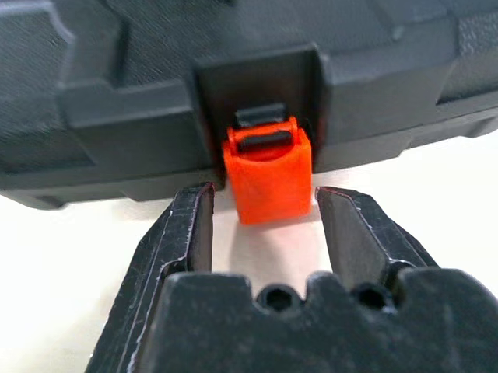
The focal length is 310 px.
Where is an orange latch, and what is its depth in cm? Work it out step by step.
Location: (267, 157)
Edge pixels: (230, 178), (311, 163)
Size in pixels = √((311 - 230)² + (178 - 163)²) = 82 px
Actual size ≈ 2.5 cm
Depth = focal length · actual size / size in pixels = 310 · 2.5 / 82 = 9.5 cm
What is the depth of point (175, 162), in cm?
9.8
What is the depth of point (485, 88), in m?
0.09
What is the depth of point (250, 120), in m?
0.09
